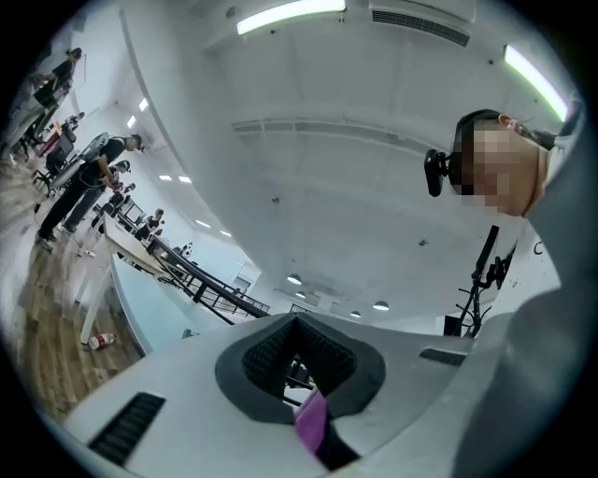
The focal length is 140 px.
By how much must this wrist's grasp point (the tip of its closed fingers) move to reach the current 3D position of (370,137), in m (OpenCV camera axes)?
(1.054, -1.542, 1.581)

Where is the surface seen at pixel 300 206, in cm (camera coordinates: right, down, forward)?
(4.6, -78.7, 346.8)

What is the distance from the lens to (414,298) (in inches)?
156.58

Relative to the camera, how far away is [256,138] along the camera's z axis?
8.306 feet

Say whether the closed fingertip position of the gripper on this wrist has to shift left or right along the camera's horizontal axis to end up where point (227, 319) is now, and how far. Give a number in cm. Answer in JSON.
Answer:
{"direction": "left", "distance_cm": 67.1}

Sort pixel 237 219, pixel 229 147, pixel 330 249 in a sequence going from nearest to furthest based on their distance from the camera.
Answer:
pixel 229 147 < pixel 237 219 < pixel 330 249

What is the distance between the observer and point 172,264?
227.8cm

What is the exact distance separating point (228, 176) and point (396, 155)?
3247 millimetres

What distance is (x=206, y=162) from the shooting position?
2.191 meters

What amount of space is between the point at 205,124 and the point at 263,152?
1310mm

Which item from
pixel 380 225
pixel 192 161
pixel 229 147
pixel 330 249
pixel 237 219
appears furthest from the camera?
pixel 330 249

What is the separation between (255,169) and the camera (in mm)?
3214

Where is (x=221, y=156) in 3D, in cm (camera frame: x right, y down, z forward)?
(-154.3, -165.4, 240.6)

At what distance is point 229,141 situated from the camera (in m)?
2.362

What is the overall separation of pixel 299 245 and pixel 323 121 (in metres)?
3.566

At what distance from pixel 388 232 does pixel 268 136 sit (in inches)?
129.53

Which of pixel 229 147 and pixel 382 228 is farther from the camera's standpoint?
pixel 382 228

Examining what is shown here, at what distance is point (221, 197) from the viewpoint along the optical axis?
2858 mm

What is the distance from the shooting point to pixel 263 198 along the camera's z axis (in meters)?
3.813

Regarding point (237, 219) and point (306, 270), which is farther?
point (306, 270)

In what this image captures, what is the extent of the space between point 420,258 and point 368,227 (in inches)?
64.46

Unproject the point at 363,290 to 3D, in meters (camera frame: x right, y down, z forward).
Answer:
(2.460, 2.017, 4.932)

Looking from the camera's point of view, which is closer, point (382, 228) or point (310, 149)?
point (310, 149)

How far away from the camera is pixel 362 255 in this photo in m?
3.761

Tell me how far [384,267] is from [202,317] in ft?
14.015

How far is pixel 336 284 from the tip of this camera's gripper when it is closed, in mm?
5814

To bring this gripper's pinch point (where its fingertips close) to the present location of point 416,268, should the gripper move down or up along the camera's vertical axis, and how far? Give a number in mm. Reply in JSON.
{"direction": "down", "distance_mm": 768}
